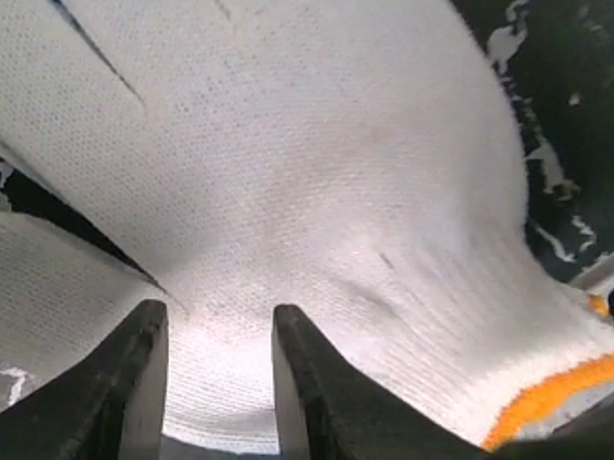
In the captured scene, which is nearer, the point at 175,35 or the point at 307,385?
the point at 307,385

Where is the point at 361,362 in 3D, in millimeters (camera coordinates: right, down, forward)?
(13, 34, 195)

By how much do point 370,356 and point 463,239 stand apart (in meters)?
0.039

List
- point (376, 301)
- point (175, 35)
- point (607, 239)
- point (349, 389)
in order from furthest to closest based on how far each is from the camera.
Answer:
point (607, 239) > point (376, 301) > point (175, 35) > point (349, 389)

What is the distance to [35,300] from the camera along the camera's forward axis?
0.537 feet

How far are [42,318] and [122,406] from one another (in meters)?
0.084

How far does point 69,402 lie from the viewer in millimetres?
90

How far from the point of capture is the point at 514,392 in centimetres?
21.5

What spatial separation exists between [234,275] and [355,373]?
79 millimetres

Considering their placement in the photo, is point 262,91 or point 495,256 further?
point 495,256

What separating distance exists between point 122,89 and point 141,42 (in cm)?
1.1

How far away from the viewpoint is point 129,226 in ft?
0.561

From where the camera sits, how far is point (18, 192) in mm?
168

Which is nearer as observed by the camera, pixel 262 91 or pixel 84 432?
pixel 84 432

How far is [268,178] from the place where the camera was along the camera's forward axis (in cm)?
17.9

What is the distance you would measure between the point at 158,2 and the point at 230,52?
0.065 feet

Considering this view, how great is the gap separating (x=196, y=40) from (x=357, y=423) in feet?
0.353

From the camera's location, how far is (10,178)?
16.7 cm

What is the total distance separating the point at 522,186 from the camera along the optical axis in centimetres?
21.0

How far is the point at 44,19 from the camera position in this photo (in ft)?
0.505

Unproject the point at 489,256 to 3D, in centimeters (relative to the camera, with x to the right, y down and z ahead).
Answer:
(4.8, 0.7, 20.2)

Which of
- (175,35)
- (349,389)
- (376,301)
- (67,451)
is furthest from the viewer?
(376,301)

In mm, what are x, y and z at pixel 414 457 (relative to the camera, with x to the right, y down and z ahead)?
(10, 23, 75)
